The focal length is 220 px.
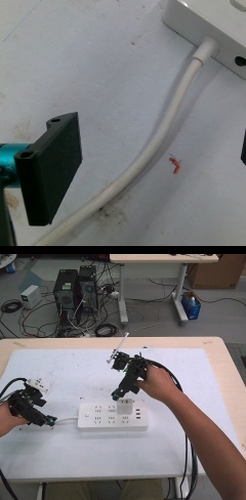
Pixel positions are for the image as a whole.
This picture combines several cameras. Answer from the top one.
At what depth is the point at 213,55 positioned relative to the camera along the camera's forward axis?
15.6cm

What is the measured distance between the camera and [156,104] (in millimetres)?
158

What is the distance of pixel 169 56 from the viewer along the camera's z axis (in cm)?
16.3

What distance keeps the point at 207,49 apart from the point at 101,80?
7.7 cm

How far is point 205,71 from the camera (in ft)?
0.527

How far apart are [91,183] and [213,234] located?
88 millimetres

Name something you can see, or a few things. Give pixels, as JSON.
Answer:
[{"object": "white cord", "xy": [146, 155]}]

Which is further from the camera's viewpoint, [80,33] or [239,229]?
[80,33]

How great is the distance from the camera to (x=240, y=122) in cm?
15.4

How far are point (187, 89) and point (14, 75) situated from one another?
0.124 meters

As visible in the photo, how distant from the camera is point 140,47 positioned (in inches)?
6.50

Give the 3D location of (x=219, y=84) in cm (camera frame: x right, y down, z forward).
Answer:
(7.1, -2.8, 15.9)

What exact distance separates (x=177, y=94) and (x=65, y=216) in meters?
0.110

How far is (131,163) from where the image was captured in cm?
15.2

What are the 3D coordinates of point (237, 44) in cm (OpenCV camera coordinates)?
(7.3, -5.0, 13.5)

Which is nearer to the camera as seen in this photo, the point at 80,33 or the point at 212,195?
the point at 212,195

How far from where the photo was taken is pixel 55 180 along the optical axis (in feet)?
0.267
